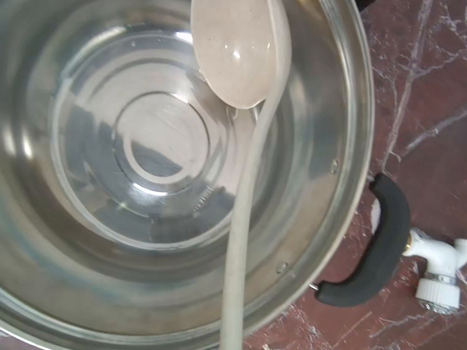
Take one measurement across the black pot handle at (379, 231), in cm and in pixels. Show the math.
True size: about 7.8 cm
Edges: (341, 306), (401, 191)
Apparent size = sqrt((401 - 341)^2 + (306 - 191)^2) = 130 px
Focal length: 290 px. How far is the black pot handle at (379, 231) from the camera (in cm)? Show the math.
Distance from the camera = focal length * true size / apparent size = 290 * 7.8 / 130 = 17.4 cm
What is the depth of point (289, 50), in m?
0.173
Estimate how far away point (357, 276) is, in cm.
18.2
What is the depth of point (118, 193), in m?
0.263
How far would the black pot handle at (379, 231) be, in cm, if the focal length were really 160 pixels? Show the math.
Distance from the camera = focal length * true size / apparent size = 160 * 7.8 / 130 = 9.6 cm
